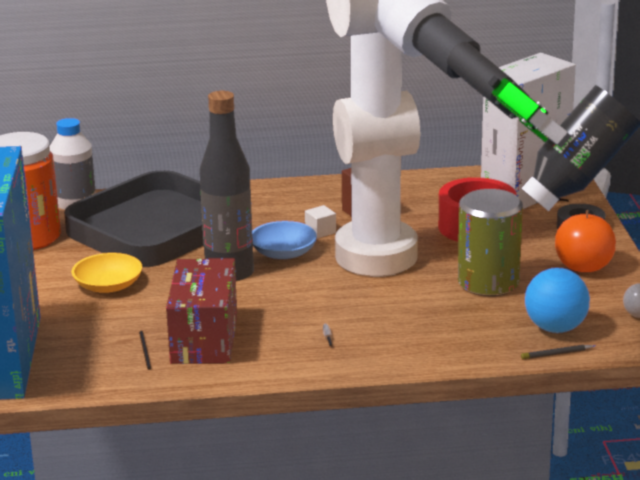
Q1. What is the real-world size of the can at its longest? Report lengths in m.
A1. about 0.13 metres

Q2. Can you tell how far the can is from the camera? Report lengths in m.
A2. about 1.88 metres

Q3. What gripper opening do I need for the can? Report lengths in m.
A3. about 0.07 metres

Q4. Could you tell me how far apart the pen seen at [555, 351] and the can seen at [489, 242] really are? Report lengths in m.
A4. about 0.16 metres

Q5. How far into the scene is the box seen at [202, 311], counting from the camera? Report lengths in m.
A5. about 1.76 metres

